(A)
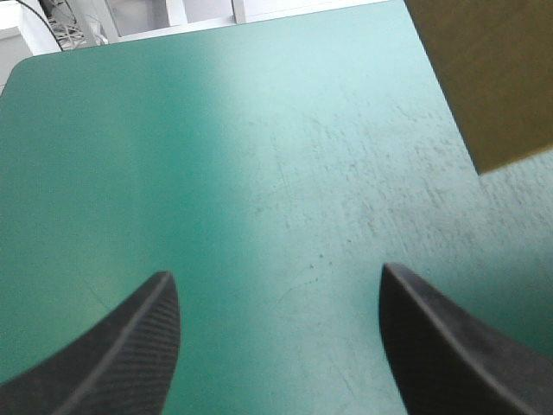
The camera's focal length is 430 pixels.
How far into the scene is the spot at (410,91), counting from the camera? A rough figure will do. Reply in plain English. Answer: The spot at (410,91) lies at roughly 0.52m from the camera.
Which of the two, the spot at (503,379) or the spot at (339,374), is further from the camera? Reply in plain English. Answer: Checking the spot at (503,379) against the spot at (339,374), the farther from the camera turns out to be the spot at (339,374).
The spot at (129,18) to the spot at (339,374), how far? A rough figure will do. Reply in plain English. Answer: The segment joining the spot at (129,18) and the spot at (339,374) has a length of 1.86m.
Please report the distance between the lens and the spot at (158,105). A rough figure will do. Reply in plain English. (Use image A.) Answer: Measured from the camera, the spot at (158,105) is 0.54m away.
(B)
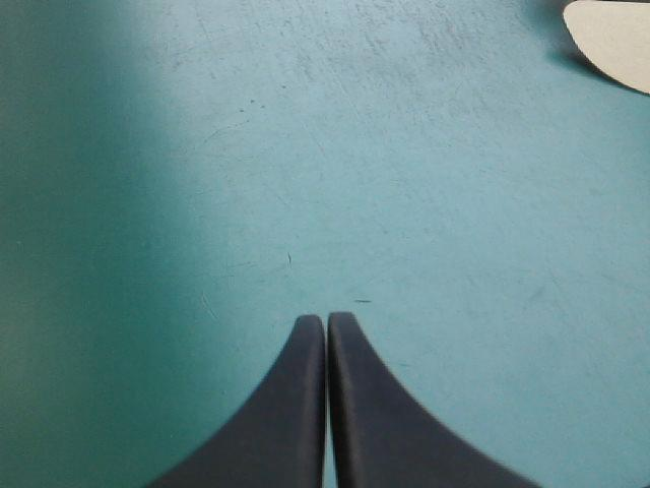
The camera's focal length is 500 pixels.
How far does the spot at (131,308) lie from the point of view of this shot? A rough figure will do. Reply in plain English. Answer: The z-distance from the camera to the spot at (131,308) is 0.28m.
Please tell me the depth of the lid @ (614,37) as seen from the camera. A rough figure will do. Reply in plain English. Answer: The distance from the camera to the lid @ (614,37) is 0.45m.
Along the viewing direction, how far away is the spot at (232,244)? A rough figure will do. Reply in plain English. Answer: Along the camera's viewing axis, the spot at (232,244) is 0.31m out.
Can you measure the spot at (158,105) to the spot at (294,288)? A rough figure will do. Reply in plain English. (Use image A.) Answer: The spot at (294,288) lies at a distance from the spot at (158,105) of about 0.31m.
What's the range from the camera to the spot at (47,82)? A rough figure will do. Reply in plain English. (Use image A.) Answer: The distance from the camera to the spot at (47,82) is 0.59m.
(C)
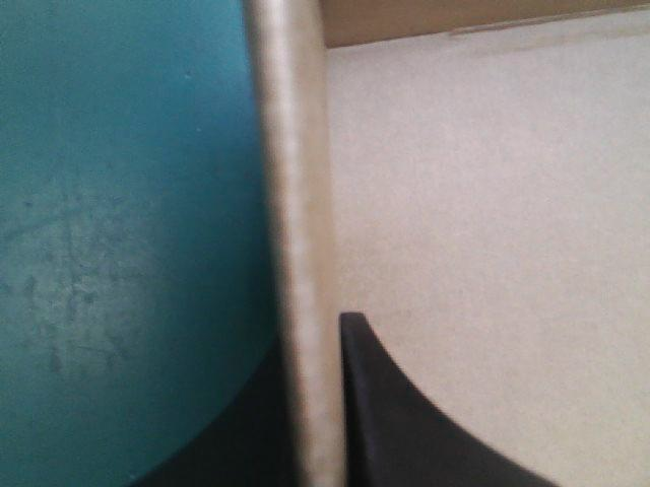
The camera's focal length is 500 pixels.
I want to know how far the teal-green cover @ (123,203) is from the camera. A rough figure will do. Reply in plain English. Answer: From the viewpoint of this photo, the teal-green cover @ (123,203) is 0.15m away.
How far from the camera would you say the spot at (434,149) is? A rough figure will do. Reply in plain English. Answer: The distance between the lens and the spot at (434,149) is 0.15m.
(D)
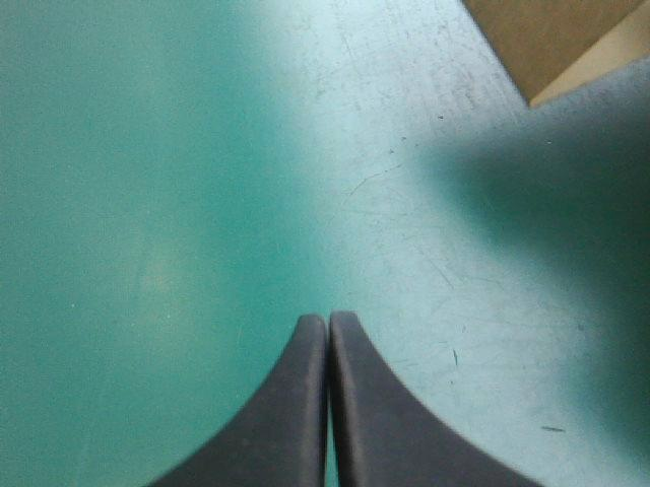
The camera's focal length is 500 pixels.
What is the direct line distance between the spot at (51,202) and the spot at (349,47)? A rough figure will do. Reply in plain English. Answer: The distance from the spot at (51,202) to the spot at (349,47) is 0.25m.
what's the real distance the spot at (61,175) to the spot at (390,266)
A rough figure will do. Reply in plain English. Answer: The actual distance between the spot at (61,175) and the spot at (390,266) is close to 0.25m.
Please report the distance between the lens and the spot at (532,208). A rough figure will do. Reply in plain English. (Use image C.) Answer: The depth of the spot at (532,208) is 0.16m.
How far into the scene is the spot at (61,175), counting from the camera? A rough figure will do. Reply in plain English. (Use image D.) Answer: The z-distance from the camera to the spot at (61,175) is 0.37m.
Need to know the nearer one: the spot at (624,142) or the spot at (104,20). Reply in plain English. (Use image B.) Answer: Comparing the spot at (624,142) and the spot at (104,20), the smaller distance from the camera belongs to the spot at (624,142).
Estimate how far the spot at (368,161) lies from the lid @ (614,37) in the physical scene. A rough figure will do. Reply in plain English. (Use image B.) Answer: The estimated distance from the spot at (368,161) to the lid @ (614,37) is 0.28m.
